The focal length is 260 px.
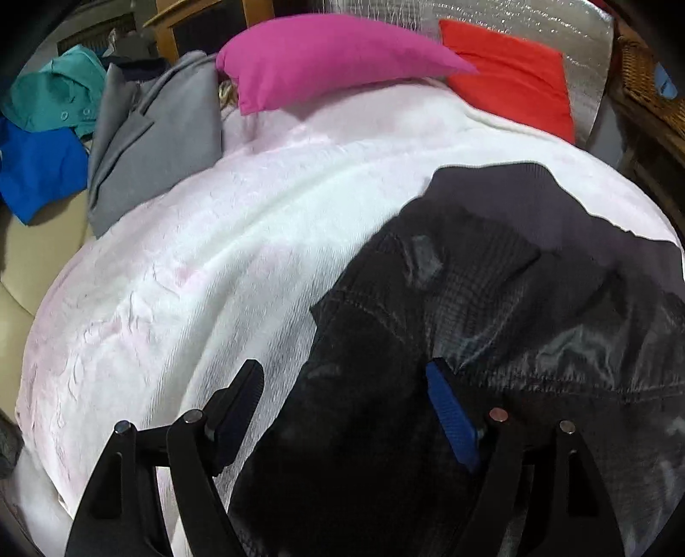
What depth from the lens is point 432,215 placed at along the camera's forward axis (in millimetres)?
168

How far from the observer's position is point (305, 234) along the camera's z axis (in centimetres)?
22.6

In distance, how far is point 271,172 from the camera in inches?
12.38

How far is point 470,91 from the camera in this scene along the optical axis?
1.536 ft

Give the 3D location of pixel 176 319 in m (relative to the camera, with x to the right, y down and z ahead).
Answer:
(-0.138, 0.021, 0.187)

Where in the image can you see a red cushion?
[513,72]

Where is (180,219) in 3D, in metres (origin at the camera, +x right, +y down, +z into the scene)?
(-0.204, -0.095, 0.278)

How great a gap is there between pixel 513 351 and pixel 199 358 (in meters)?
0.197

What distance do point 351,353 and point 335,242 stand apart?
12.2 cm

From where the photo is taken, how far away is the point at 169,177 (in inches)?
12.91

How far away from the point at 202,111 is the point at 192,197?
19.1 cm

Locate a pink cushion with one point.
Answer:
[325,59]

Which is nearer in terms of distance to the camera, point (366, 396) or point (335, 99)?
point (366, 396)

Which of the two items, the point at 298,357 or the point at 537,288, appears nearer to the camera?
the point at 537,288

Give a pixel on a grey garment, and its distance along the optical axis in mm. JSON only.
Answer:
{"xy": [154, 142], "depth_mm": 310}

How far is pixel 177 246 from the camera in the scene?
0.244 m

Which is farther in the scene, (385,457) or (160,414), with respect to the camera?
(160,414)

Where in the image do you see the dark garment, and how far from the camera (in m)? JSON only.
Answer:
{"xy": [492, 300], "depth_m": 0.120}

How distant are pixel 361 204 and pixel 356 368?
17.9cm

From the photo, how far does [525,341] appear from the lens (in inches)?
4.17

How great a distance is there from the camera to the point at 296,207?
9.93 inches
